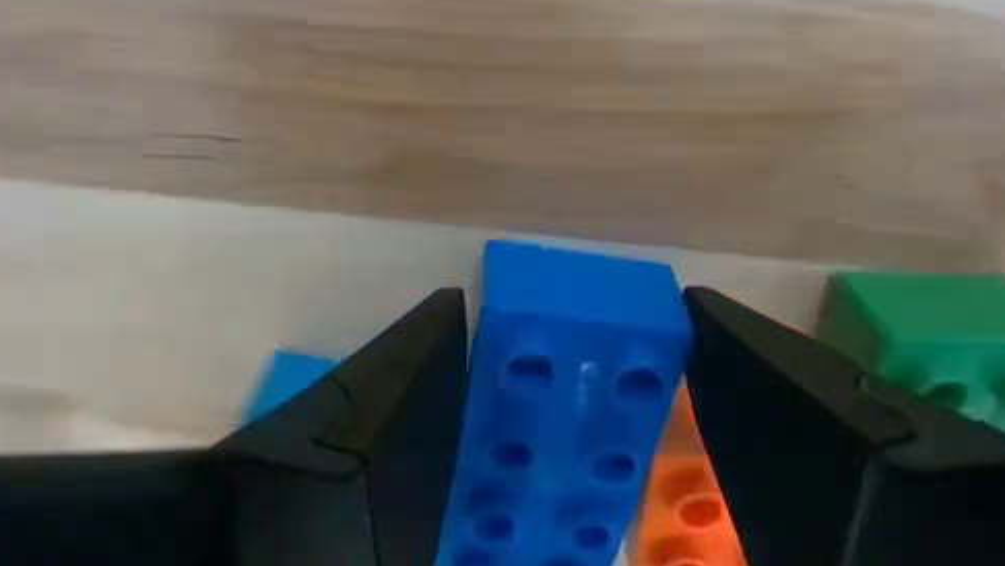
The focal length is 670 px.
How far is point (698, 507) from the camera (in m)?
0.109
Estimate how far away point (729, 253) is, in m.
0.117
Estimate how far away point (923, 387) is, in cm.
9.9
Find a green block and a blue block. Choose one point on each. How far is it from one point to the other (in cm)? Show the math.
Green block: pixel (956, 335), depth ≈ 9.9 cm
Blue block: pixel (580, 341), depth ≈ 9.1 cm
Difference across the image ≈ 5.7 cm
Depth difference = 9.9 - 9.1 = 0.8 cm
Straight-line distance = √(difference across the image² + depth difference²) = √(5.7² + 0.8²) = 5.8 cm
